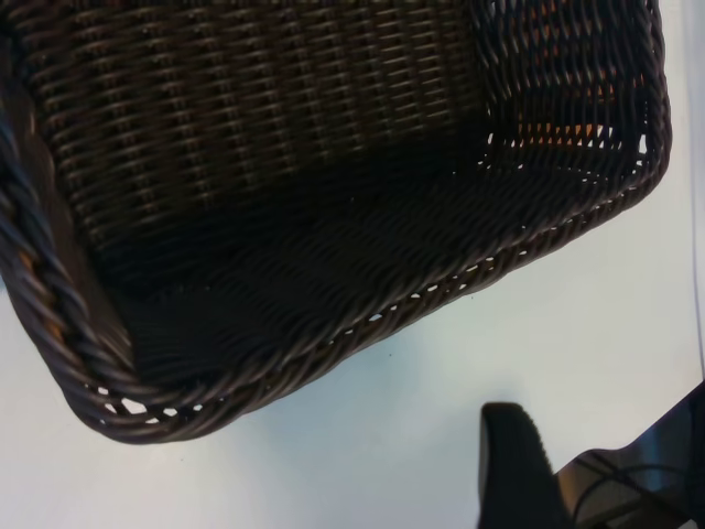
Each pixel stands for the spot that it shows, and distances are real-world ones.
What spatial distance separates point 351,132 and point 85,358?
0.134 m

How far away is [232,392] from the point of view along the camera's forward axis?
5.75 inches

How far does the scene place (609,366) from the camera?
36.7cm

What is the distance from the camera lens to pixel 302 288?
0.181 m

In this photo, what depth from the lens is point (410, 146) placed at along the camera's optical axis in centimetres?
24.3

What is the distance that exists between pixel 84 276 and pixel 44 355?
0.065 ft

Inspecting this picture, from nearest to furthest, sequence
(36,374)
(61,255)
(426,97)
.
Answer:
(61,255), (36,374), (426,97)

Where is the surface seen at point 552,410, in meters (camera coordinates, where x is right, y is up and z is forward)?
(0.114, -0.094, 0.337)

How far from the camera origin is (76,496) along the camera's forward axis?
0.186m

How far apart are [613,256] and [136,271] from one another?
0.929ft

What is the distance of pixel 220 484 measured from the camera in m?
0.215

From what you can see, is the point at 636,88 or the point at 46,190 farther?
the point at 636,88

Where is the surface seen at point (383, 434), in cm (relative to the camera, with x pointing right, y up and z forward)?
(1.1, -8.4, 26.0)

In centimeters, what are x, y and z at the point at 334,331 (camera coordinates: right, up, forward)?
(-0.7, -2.2, 15.8)

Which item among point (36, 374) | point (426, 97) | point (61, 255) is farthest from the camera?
point (426, 97)

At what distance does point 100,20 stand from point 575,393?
1.036 feet

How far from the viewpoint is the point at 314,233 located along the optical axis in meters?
0.217

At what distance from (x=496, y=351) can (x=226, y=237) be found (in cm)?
16.4

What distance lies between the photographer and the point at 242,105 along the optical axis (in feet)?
0.653

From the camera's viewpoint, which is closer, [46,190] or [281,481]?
[46,190]

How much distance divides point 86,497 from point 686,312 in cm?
40.2

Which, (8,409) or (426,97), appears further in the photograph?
(426,97)

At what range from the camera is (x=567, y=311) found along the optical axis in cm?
33.3
